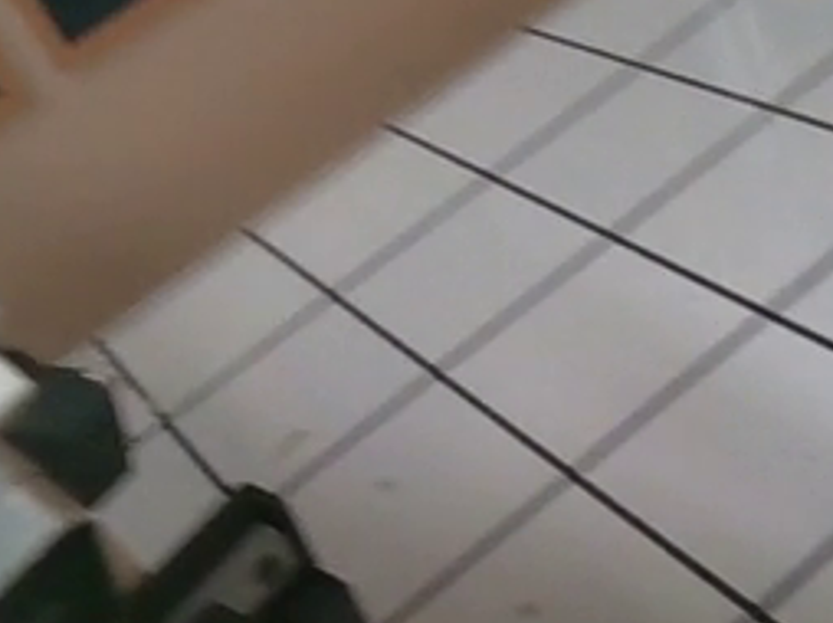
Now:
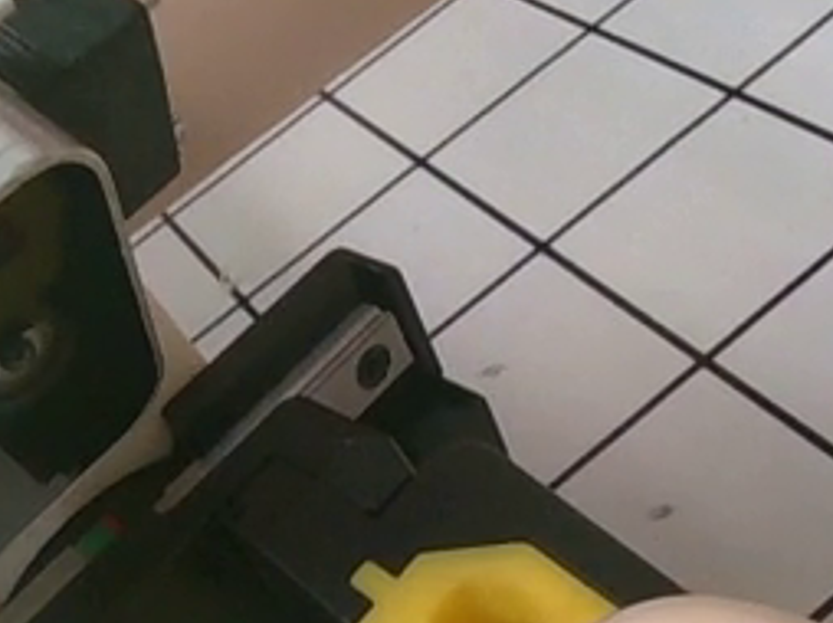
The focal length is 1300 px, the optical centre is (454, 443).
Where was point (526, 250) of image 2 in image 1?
[421, 375]
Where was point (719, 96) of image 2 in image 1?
[597, 239]
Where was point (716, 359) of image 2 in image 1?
[584, 474]
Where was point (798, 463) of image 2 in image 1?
[649, 568]
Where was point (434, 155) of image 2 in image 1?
[344, 289]
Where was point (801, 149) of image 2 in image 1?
[667, 287]
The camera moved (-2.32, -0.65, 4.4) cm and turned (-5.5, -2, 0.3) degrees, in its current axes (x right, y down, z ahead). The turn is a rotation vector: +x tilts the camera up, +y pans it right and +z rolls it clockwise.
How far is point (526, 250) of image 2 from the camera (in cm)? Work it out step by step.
In image 1: (421, 375)
Lens distortion: small
Corrected for the turn = (421, 375) rotated by (5.5, 2, -0.3) degrees = (466, 249)
Disparity in x = 466 − 526 = -60 px
Pixels from centre = 466 − 454 = 12 px
Depth = (focal length × move right − pixels from centre × move ahead) ÷ disparity = (1300 × (-2.32) − 12 × 4.4) ÷ (-60) = (-3016 − 52.8) ÷ (-60) = -3068.8 ÷ (-60) = 51.1 cm
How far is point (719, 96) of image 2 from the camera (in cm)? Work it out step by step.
In image 1: (597, 239)
Lens distortion: small
Corrected for the turn = (597, 239) rotated by (5.5, 2, -0.3) degrees = (645, 107)
Disparity in x = 645 − 719 = -74 px
Pixels from centre = 645 − 454 = 191 px
Depth = (focal length × move right − pixels from centre × move ahead) ÷ disparity = (1300 × (-2.32) − 191 × 4.4) ÷ (-74) = (-3016 − 840.4) ÷ (-74) = -3856.4 ÷ (-74) = 52.1 cm
